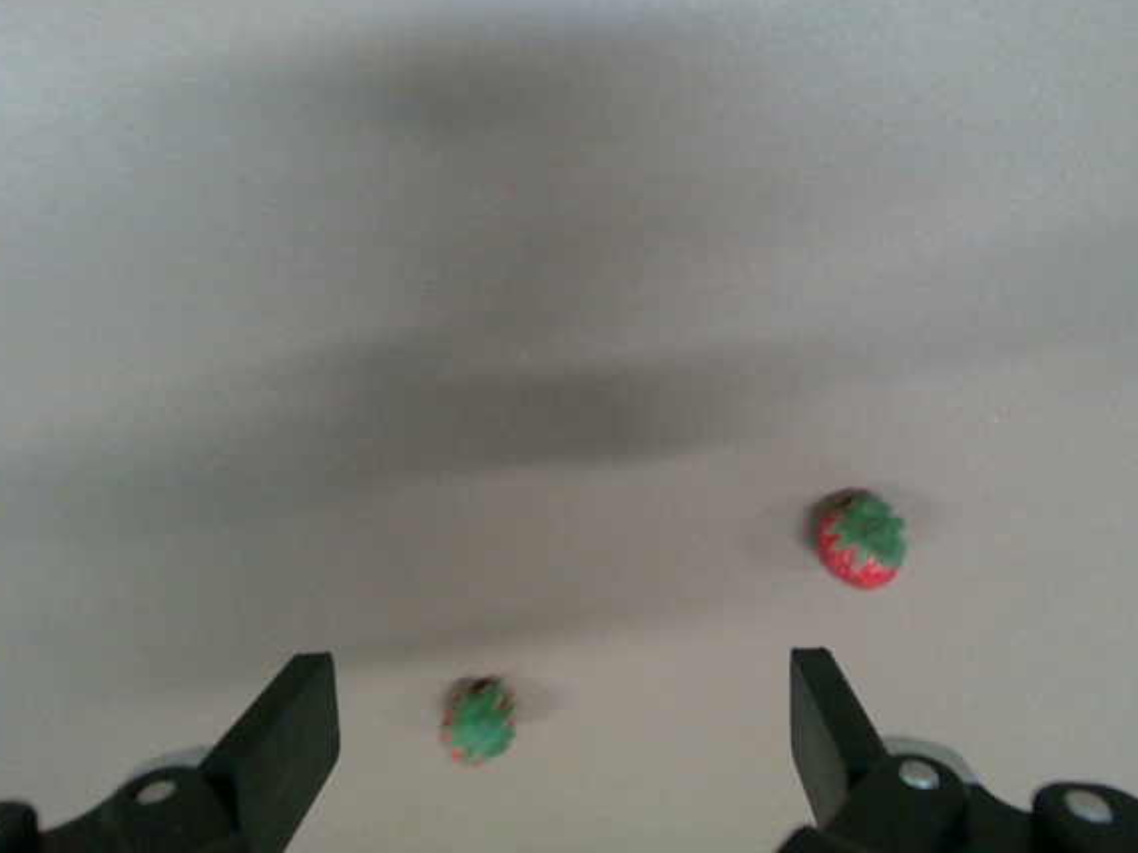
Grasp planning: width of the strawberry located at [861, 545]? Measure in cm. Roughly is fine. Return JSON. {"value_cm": 3}
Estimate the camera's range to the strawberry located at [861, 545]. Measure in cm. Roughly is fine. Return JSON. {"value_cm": 29}
